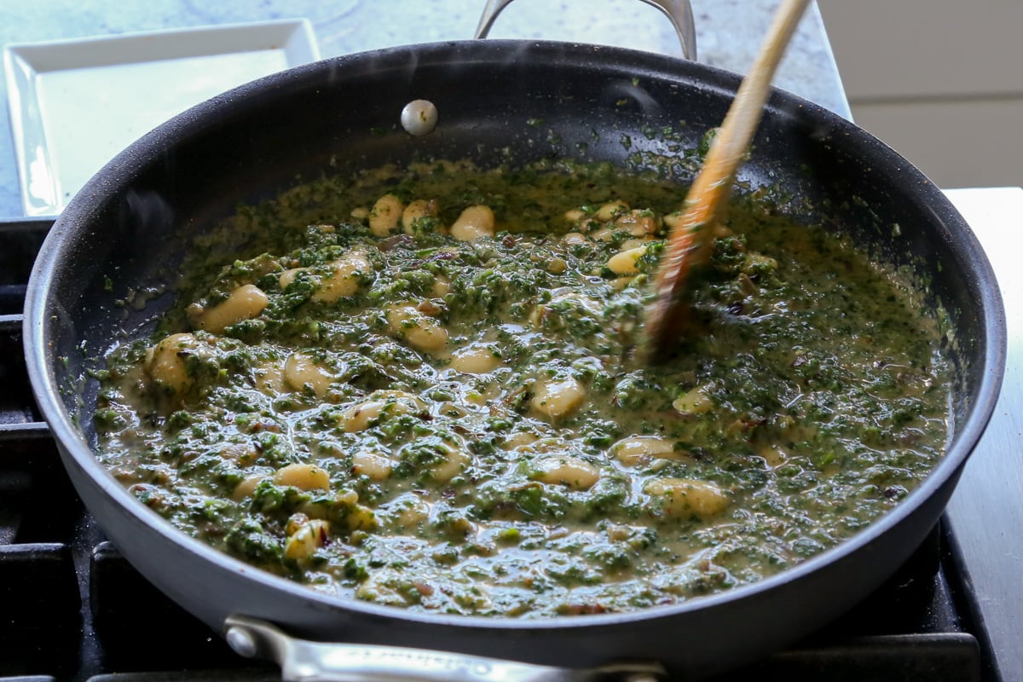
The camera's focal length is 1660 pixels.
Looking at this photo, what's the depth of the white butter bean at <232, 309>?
53.4 centimeters

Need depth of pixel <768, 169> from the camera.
58.5 centimeters

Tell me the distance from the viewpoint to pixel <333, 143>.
59.3 centimeters

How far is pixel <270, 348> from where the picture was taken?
52.7 centimeters

